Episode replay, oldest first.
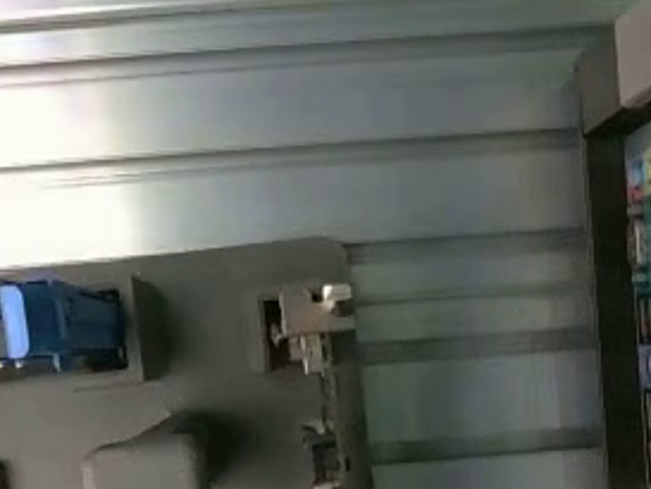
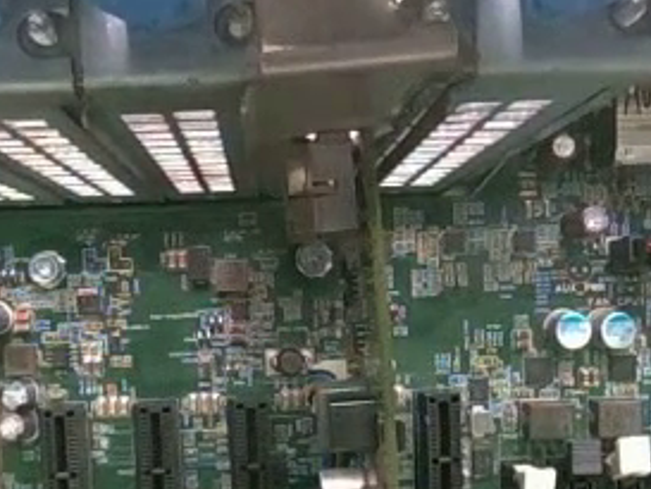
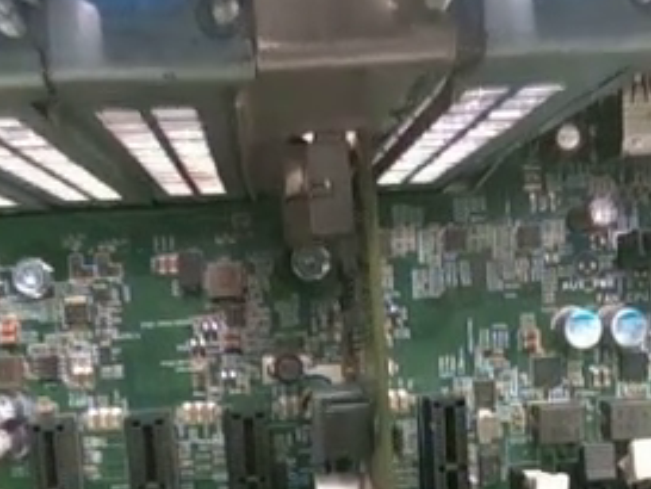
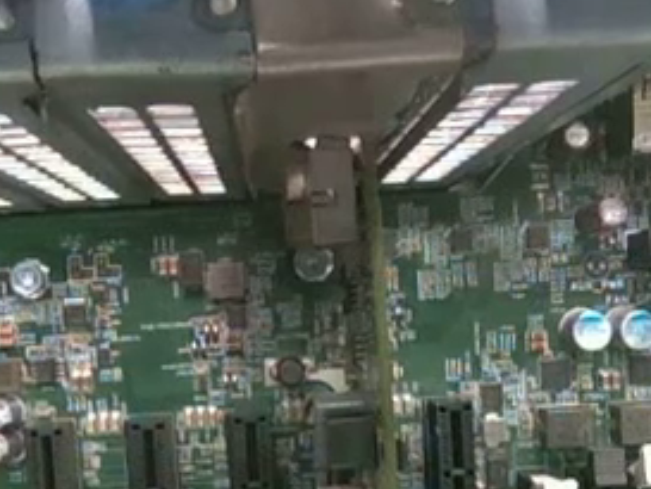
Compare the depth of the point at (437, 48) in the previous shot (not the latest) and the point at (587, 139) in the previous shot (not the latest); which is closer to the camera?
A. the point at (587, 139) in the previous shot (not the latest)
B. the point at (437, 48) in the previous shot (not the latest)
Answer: B
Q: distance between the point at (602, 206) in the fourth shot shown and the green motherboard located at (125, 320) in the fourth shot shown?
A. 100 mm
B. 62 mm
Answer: A
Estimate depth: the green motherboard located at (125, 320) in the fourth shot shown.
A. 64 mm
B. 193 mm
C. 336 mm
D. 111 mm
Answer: B
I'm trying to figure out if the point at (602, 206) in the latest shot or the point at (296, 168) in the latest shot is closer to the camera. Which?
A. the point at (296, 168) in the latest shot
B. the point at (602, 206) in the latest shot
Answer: A
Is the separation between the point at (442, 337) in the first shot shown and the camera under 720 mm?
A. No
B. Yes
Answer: B
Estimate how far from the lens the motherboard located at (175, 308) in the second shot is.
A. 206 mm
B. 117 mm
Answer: A
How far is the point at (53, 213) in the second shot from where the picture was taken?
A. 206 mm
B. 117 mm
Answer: A
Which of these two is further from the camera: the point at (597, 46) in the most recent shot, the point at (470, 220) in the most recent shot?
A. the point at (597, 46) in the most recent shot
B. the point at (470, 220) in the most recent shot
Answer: B
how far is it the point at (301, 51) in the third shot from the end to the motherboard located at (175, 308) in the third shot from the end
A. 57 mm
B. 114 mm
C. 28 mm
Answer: B
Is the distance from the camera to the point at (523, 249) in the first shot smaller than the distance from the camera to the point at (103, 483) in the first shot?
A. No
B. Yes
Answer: A
